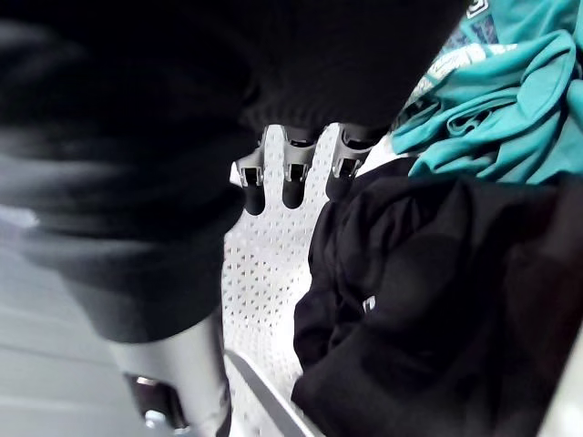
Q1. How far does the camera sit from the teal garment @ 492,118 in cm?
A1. 18.8 centimeters.

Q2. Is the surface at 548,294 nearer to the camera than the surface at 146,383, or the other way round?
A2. The surface at 146,383.

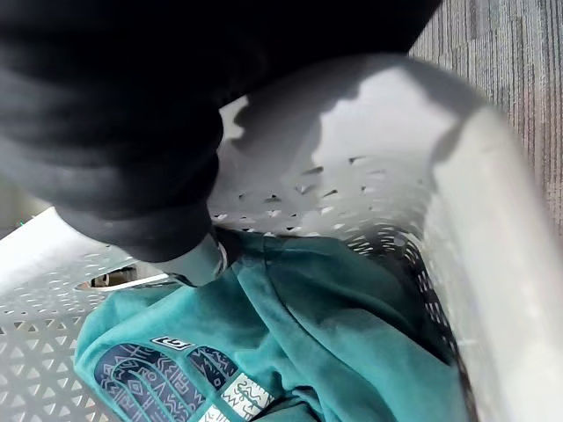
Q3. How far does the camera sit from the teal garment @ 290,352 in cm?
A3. 13.0 centimeters.

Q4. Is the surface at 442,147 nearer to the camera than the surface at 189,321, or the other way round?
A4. The surface at 442,147.

